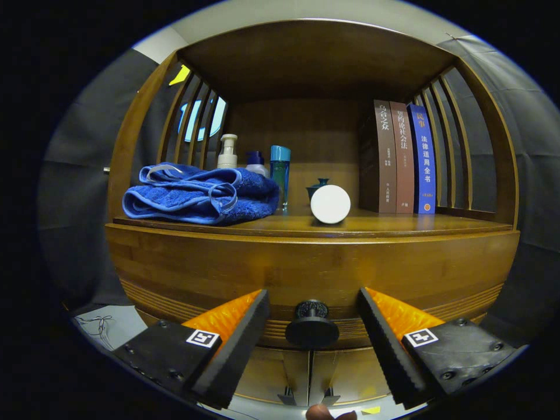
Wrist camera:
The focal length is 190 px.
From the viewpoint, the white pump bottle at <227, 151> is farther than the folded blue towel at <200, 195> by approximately 211 mm.
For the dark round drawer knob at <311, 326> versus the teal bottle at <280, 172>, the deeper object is the teal bottle.
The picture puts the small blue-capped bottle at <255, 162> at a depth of 399 mm.
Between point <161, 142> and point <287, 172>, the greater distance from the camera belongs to point <287, 172>.
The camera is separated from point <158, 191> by 184 mm.
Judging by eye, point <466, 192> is 201 mm from the camera.
